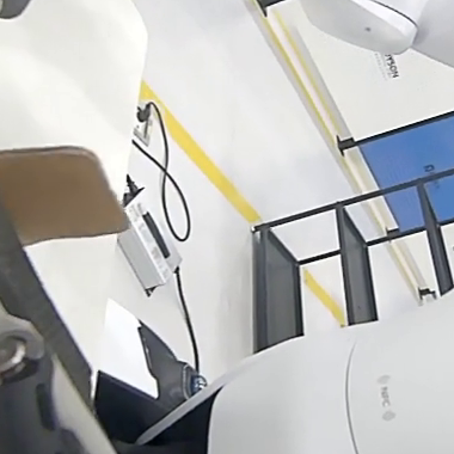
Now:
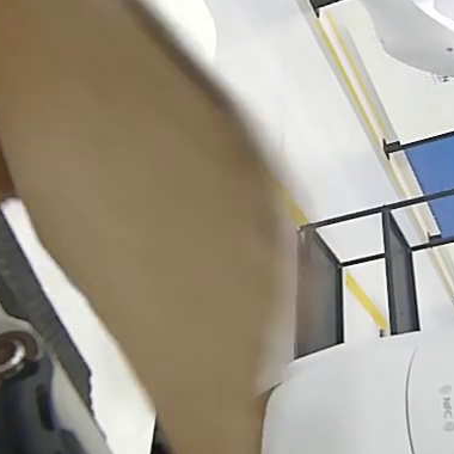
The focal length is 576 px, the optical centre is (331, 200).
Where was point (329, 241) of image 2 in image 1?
[284, 240]
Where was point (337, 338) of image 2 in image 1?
[294, 334]
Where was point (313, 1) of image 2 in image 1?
[260, 1]
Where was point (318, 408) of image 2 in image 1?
[259, 404]
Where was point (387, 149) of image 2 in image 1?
[341, 146]
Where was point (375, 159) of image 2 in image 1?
[330, 156]
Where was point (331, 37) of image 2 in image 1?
[280, 36]
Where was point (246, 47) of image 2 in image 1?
[193, 48]
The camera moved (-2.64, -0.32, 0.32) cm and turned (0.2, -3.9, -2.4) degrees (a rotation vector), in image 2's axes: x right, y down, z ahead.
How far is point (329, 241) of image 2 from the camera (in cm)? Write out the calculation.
Same point in image 1: (284, 240)
Lens distortion: small
With the camera's turn undone = (284, 240) rotated by (-0.2, 3.9, 2.4) degrees = (322, 241)
Parallax in x = 322 - 329 = -7 px, too small to triangulate
Depth: about 270.0 cm
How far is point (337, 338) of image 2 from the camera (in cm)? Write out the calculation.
Same point in image 1: (294, 334)
Lens distortion: small
With the camera's turn undone = (294, 334) rotated by (-0.2, 3.9, 2.4) degrees = (328, 335)
Parallax in x = 328 - 337 = -9 px, too small to triangulate
Depth: about 238.4 cm
